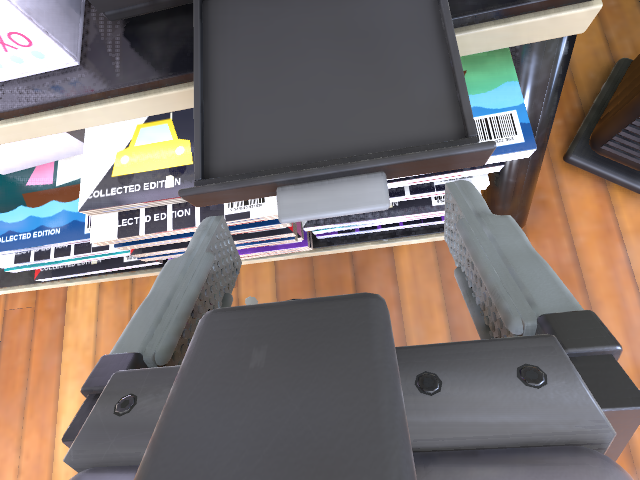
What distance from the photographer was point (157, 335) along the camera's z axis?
0.102 m

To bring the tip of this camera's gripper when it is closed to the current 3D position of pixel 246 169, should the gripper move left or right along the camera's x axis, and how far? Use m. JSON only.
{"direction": "left", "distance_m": 0.042}

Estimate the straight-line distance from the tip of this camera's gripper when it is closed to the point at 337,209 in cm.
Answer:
0.8

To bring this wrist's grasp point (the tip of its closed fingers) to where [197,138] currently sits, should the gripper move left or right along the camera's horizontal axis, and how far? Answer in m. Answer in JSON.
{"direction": "left", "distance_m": 0.068}

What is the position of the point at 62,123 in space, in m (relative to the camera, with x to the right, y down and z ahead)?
(-0.181, -0.082, 0.247)

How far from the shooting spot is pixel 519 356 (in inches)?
2.58

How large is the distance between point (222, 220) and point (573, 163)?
53.0 centimetres

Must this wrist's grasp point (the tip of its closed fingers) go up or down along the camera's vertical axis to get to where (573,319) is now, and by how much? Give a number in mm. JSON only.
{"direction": "down", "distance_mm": 24}

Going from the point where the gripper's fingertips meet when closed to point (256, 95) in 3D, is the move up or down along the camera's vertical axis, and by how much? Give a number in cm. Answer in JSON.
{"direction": "up", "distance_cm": 6.8}

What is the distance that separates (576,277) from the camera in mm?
469

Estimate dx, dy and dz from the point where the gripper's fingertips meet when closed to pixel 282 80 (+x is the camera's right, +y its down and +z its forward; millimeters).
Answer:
(-26, -75, 22)

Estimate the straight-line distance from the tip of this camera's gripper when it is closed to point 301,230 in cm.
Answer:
21.4

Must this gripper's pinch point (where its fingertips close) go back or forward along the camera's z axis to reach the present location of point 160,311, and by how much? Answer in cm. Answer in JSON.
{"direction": "back", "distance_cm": 4.9}

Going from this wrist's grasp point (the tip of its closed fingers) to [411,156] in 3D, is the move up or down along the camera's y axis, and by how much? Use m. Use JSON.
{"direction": "up", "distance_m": 0.028}

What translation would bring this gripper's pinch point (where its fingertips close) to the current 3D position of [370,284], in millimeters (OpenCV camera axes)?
(67, 71, 353)

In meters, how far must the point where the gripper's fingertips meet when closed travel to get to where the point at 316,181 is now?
0.021

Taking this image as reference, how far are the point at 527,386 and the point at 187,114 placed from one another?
0.312m

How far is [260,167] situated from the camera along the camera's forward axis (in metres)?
0.171

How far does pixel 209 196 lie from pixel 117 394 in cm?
10.4

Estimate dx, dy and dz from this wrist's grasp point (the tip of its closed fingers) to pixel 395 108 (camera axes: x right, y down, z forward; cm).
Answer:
(2.9, -5.6, 0.8)
